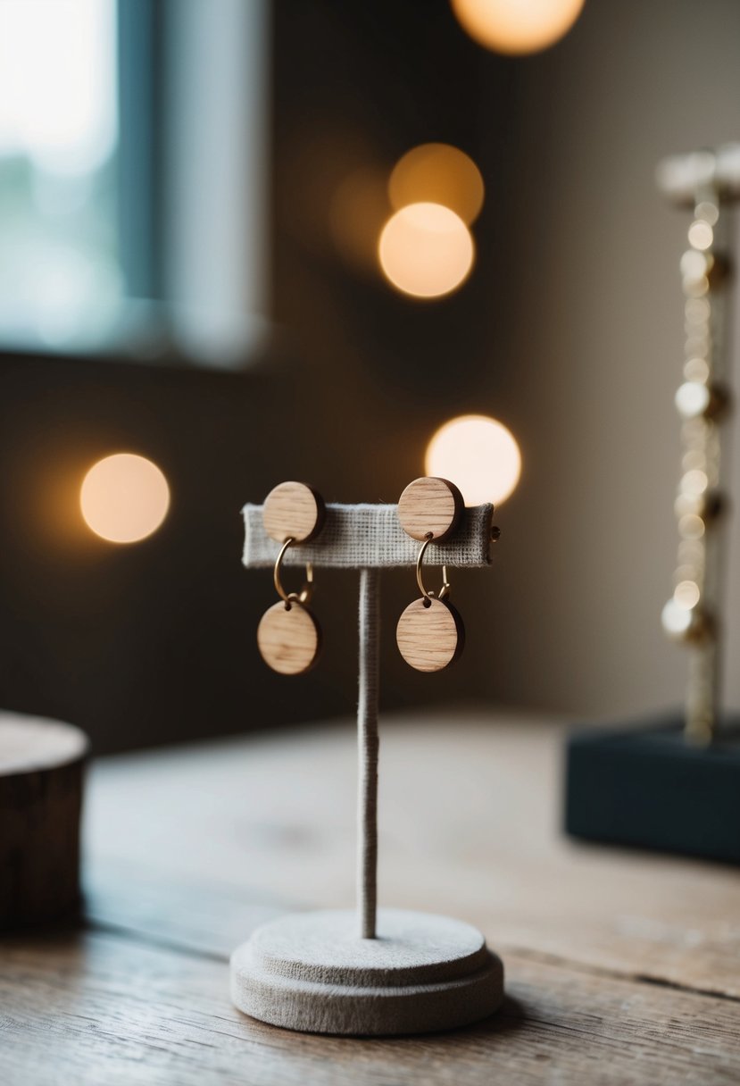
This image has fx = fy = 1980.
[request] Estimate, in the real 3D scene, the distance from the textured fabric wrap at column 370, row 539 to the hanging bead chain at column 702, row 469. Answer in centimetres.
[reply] About 22 cm, straight-line.
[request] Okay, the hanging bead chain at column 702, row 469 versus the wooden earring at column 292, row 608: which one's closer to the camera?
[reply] The wooden earring is closer to the camera.
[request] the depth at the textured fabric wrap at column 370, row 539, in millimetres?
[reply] I'd say 420 mm.
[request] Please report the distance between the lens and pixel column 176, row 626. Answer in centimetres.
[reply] Its depth is about 79 cm.
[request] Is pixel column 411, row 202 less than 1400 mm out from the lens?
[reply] yes
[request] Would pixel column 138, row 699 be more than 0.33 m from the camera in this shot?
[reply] yes
